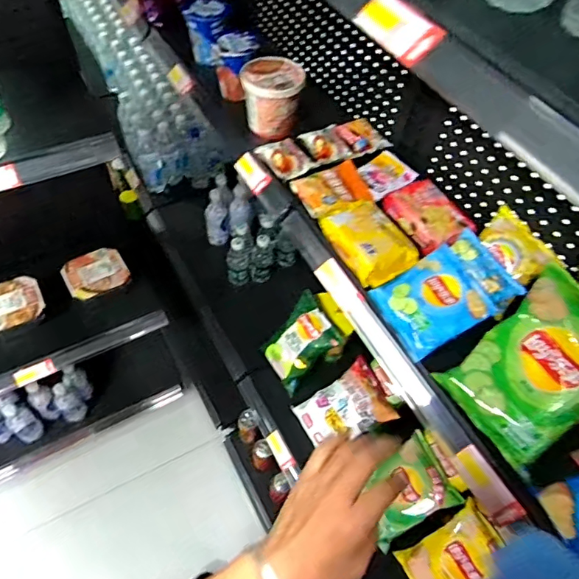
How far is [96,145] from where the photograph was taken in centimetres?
116.5

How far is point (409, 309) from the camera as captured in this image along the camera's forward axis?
0.696 metres

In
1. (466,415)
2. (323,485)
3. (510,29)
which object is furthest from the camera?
(466,415)

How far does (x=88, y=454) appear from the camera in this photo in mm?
1521

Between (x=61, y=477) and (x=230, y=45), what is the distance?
131.5 cm

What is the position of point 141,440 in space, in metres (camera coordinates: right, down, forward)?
(-0.488, 0.495, 1.567)

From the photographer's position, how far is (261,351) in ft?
4.318

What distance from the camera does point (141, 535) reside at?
1440 mm

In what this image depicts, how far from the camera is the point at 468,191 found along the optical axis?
2.662ft

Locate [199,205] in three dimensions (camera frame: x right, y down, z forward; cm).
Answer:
(-31.3, -29.2, 165.2)

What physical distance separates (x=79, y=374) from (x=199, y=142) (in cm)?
82.6

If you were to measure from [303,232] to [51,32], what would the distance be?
714 mm

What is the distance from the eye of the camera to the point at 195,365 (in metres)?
1.587

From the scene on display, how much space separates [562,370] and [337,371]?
30.09 inches

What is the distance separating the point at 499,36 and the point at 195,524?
144.8 cm

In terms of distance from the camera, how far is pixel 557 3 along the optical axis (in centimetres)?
42.6

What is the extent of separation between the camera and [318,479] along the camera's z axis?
0.420 metres

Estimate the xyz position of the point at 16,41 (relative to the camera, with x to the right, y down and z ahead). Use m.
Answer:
(-0.570, -0.517, 0.995)

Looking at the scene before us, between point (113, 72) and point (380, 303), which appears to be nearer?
point (380, 303)

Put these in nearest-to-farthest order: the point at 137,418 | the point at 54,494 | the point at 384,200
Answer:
the point at 384,200 → the point at 54,494 → the point at 137,418

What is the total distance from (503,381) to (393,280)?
0.221 metres

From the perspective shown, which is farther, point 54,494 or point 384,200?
point 54,494

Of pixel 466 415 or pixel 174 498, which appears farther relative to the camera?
pixel 174 498
